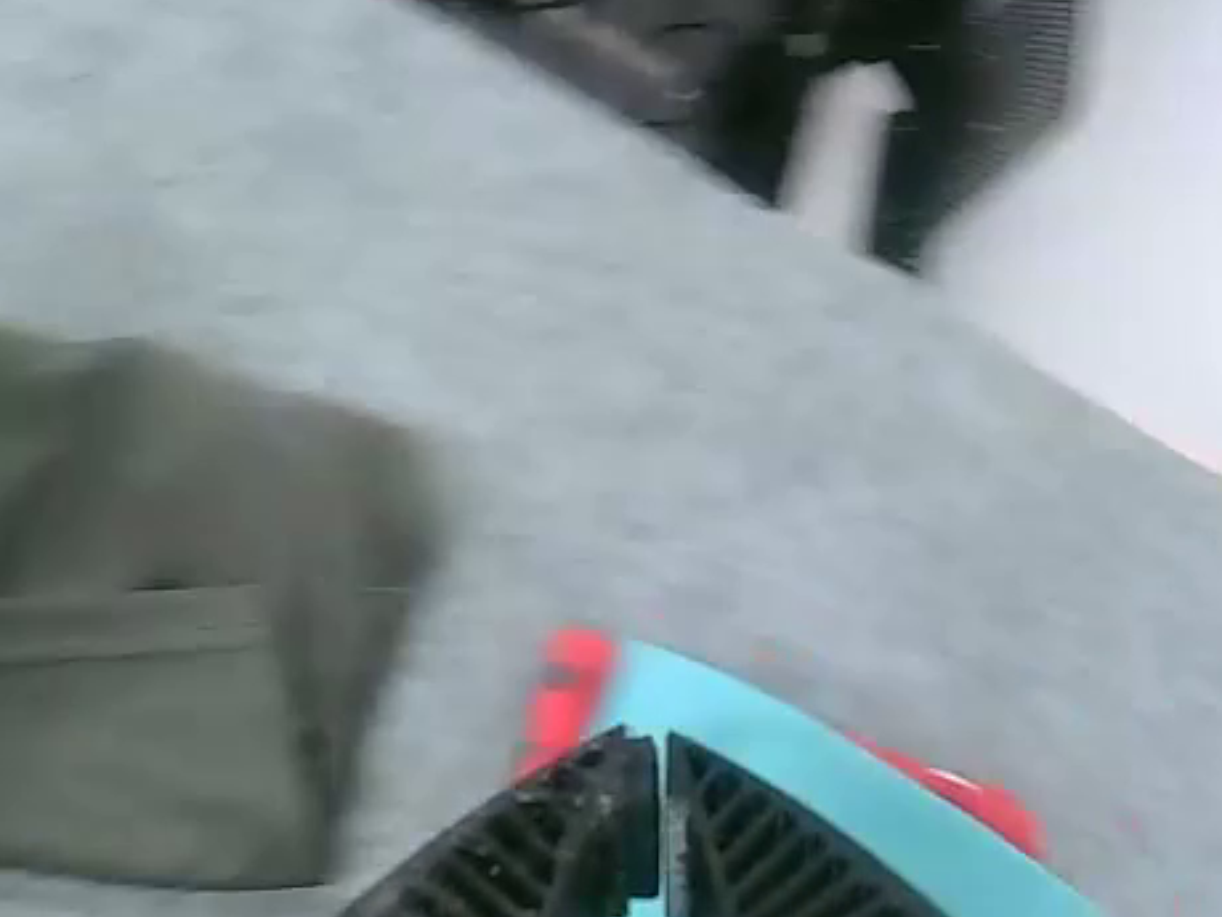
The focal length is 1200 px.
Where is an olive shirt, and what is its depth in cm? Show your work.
Pixel: (160, 554)
Opposite edges: (121, 879), (170, 355)
Size in the image = sqrt((170 - 121)**2 + (879 - 355)**2) = 526 px
Actual size ~ 14.5 cm
Depth = focal length * actual size / size in the image = 1200 * 14.5 / 526 = 33.1 cm
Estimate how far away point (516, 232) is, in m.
0.40
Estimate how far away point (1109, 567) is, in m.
0.48
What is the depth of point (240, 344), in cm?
35.4
